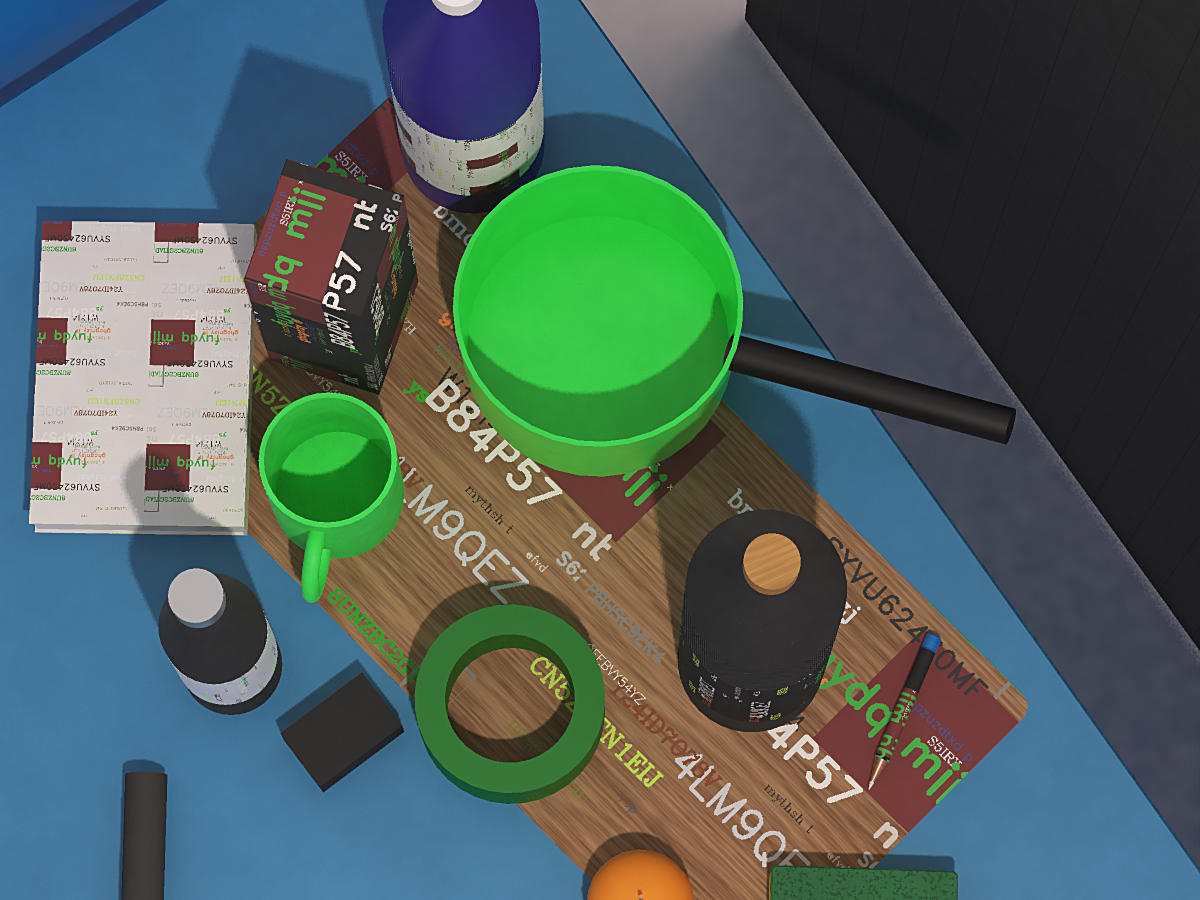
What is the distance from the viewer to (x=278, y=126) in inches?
101.01

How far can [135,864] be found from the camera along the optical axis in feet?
8.02

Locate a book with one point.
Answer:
[143,379]

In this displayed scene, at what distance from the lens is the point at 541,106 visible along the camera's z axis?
8.075 ft

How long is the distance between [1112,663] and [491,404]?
3.542 feet

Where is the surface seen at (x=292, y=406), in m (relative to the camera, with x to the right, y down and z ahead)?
(-0.179, -0.025, 2.430)

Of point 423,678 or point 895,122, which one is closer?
point 423,678

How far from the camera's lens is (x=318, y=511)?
8.232 ft

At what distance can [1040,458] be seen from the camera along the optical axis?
11.234 feet

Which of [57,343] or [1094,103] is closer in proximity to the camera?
[57,343]

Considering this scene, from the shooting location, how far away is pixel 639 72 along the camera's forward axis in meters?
3.50

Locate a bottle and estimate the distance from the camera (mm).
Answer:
(759,619), 2225 mm

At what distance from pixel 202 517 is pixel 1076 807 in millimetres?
547

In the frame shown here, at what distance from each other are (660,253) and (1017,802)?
1.301 feet

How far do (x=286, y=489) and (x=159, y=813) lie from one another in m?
0.21

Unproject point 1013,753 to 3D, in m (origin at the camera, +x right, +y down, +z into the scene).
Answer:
(0.246, 0.181, 2.483)

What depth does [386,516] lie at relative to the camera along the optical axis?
246.4 cm

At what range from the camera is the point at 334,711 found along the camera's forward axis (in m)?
2.46

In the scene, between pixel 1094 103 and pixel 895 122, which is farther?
pixel 895 122
